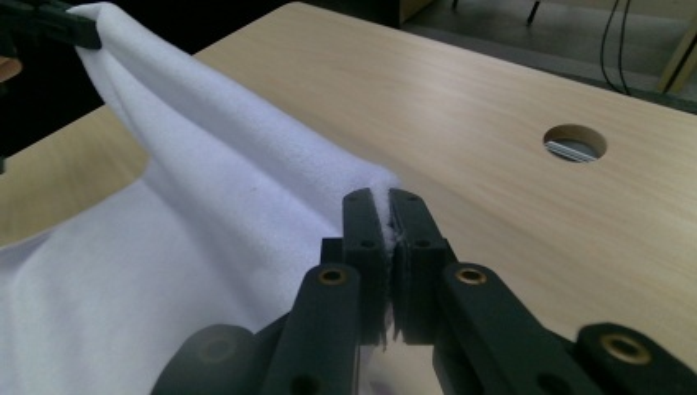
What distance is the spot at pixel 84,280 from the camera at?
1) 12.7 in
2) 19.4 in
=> 1) 12.7 in
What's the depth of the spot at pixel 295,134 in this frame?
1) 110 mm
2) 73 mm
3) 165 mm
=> 3) 165 mm
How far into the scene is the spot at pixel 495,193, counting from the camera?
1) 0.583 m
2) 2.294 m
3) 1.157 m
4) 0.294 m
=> 4) 0.294 m
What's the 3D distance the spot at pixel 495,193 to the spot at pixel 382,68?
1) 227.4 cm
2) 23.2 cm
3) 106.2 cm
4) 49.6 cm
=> 2) 23.2 cm
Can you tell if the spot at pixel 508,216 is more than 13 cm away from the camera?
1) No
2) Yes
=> 2) Yes
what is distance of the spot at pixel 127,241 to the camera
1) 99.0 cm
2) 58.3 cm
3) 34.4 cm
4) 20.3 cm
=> 3) 34.4 cm
